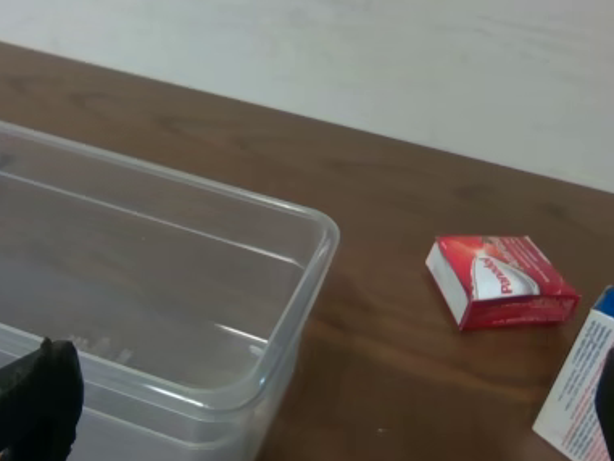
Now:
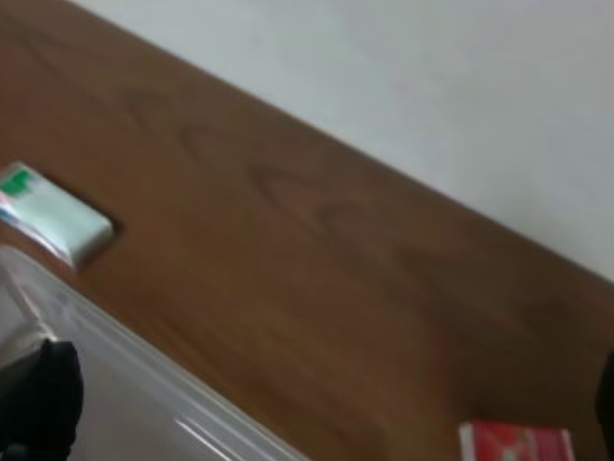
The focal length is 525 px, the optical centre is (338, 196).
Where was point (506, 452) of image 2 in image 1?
[477, 252]
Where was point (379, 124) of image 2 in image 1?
[281, 63]
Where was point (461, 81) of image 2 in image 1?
out of view
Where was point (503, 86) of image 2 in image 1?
out of view
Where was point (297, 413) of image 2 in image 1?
hidden
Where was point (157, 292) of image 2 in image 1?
hidden
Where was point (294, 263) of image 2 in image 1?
[215, 173]
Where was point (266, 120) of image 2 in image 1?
[165, 89]
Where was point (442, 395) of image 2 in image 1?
[398, 248]
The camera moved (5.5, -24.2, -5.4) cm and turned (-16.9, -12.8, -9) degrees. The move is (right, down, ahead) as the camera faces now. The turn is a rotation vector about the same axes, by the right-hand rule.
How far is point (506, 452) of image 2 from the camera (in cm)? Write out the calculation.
In image 1: (477, 252)
Lens distortion: small
Without the rotation = (477, 252) rotated by (16.9, 12.8, 9) degrees = (615, 127)
Parallax in y = 127 − 452 = -325 px
Pixels from centre = 127 − 196 = -69 px
Depth = (focal length × move down − pixels from centre × move ahead) ÷ parallax = (525 × (-24.2) − (-69) × (-5.4)) ÷ (-325) = (-12705 − 372.6) ÷ (-325) = -13077.6 ÷ (-325) = 40.2 cm
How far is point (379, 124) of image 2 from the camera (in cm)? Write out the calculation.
In image 1: (281, 63)
Lens distortion: small
Without the rotation = (281, 63) rotated by (16.9, 12.8, 9) degrees = (438, -121)
Parallax in y = -121 − 124 = -245 px
Pixels from centre = -121 − 196 = -317 px
Depth = (focal length × move down − pixels from centre × move ahead) ÷ parallax = (525 × (-24.2) − (-317) × (-5.4)) ÷ (-245) = (-12705 − 1711.8) ÷ (-245) = -14416.8 ÷ (-245) = 58.8 cm
